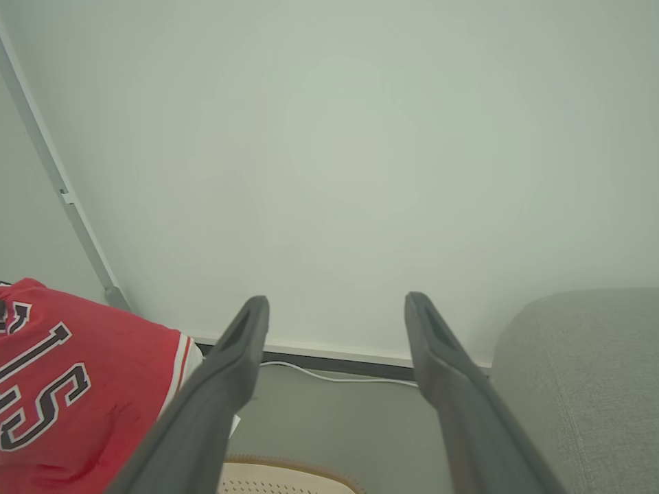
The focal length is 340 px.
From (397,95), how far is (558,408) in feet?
1.54

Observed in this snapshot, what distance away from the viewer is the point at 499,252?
596 mm

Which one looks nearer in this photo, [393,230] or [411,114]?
[411,114]

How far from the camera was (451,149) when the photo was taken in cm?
54.9

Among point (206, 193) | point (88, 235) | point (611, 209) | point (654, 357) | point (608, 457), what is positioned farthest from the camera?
point (88, 235)

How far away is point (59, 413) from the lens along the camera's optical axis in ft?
0.70

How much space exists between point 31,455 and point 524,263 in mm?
670

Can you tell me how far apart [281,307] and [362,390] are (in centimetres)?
27.7

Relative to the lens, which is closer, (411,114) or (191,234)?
(411,114)

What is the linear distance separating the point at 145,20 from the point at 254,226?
0.41 m

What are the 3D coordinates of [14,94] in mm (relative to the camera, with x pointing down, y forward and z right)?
(-326, 720, -670)

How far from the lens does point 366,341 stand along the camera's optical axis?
77.9cm

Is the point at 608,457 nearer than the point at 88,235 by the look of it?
Yes

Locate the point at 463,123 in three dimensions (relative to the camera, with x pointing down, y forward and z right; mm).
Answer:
(-189, 529, 205)

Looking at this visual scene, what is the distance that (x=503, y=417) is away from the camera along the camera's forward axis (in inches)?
2.53

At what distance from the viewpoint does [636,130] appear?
1.518 feet

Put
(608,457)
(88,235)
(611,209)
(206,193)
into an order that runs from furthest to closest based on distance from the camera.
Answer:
1. (88,235)
2. (206,193)
3. (611,209)
4. (608,457)

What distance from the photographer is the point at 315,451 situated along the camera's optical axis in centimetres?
64.0

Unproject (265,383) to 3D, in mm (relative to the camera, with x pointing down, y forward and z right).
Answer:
(346, 836, -164)

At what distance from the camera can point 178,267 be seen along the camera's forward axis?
33.77 inches

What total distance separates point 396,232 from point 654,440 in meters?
0.46

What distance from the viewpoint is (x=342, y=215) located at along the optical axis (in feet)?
2.16

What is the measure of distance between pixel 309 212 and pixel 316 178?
72 millimetres
